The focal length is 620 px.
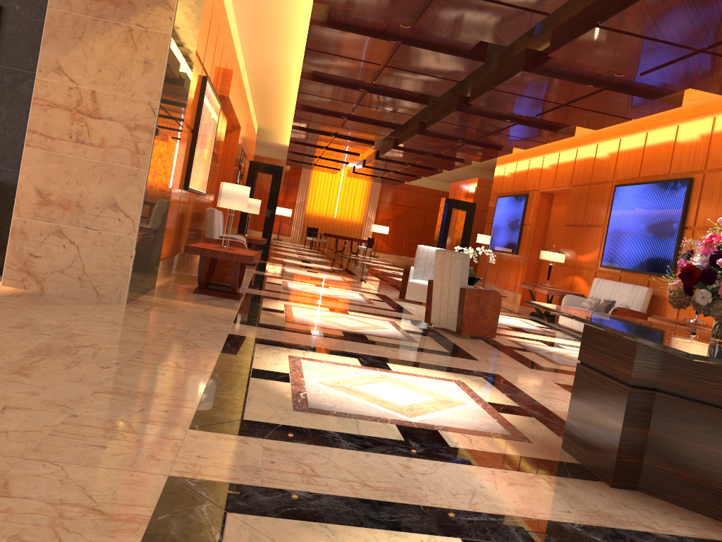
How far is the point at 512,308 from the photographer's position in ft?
42.9

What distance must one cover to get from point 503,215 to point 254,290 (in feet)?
30.8

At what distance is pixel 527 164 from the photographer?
15141 millimetres

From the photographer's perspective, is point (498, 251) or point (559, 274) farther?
point (498, 251)

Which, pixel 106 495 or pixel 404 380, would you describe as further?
pixel 404 380

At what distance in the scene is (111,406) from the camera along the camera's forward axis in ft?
9.33

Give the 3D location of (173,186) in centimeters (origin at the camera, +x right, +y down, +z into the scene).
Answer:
(-213, -67, 709)

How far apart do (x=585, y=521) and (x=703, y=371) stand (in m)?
0.92

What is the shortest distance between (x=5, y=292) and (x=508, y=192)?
42.7 ft

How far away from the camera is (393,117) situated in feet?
39.4

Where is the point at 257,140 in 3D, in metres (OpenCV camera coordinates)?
(-4.47, -4.58, 27.06)

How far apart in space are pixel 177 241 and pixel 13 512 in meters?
6.51

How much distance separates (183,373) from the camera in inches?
142

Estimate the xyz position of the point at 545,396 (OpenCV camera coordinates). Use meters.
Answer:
(1.41, 1.15, 4.77)

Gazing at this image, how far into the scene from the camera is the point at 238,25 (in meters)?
10.9

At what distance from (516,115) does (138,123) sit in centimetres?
687

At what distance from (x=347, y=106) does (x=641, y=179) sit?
533 centimetres

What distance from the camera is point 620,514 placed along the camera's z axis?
2636 millimetres

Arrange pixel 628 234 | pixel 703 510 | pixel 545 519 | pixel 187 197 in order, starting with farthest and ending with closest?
pixel 628 234, pixel 187 197, pixel 703 510, pixel 545 519

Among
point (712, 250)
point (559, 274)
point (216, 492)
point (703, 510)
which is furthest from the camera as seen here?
point (559, 274)

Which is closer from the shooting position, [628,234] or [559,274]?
[628,234]

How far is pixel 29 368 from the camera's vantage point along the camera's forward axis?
3.19 meters

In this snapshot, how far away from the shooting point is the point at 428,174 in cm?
2064
